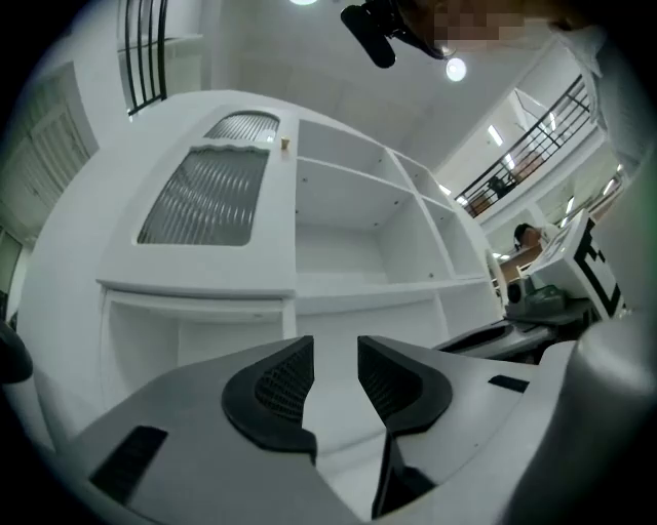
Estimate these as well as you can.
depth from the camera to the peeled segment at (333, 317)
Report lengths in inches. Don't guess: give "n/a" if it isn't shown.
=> n/a
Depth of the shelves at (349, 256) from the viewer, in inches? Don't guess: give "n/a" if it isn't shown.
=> 21.8
